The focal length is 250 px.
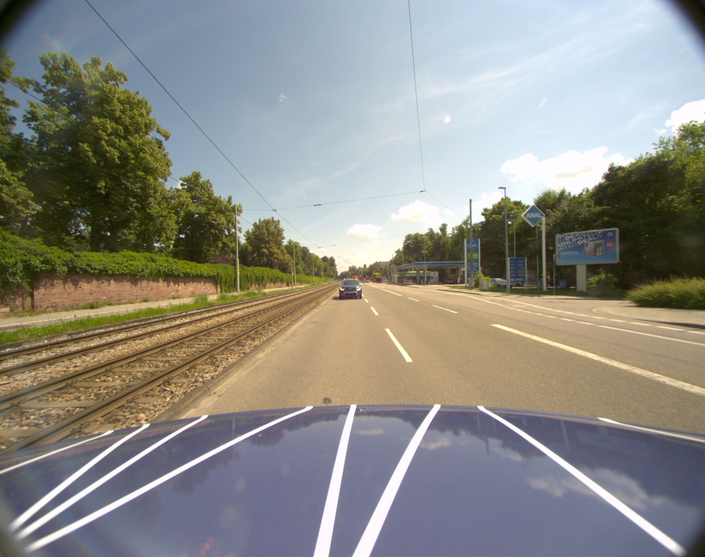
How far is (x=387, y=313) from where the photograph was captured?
1168cm

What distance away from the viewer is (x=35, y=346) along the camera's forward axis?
6.56m

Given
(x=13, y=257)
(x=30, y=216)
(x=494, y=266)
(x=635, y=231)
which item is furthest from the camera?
(x=494, y=266)

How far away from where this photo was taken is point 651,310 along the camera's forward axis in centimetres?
1166

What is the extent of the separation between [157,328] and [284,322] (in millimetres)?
4833

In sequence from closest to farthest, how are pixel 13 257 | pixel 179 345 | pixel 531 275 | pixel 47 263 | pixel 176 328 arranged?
1. pixel 179 345
2. pixel 176 328
3. pixel 13 257
4. pixel 47 263
5. pixel 531 275

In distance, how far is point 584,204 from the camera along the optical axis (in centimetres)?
2199

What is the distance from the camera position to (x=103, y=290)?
45.9ft

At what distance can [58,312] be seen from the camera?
38.1 feet

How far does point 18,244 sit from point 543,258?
1336 inches

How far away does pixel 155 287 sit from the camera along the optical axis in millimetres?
17711

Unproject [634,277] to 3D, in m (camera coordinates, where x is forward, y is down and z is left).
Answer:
(28.14, -0.42, -31.92)

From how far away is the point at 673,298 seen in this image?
11.2 meters

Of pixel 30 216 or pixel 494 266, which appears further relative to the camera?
pixel 494 266

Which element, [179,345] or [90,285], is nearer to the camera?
[179,345]

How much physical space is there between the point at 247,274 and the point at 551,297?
107 feet

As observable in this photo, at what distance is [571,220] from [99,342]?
3154 centimetres

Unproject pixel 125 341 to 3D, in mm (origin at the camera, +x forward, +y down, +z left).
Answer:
(7665, 1861, 7061)

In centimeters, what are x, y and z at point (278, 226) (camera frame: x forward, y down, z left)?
(5682, -1262, 1735)

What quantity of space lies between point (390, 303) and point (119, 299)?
1658 cm

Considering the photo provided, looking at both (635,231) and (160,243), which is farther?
(160,243)

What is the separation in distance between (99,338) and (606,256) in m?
31.5

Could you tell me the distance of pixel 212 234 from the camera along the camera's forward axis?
92.9ft
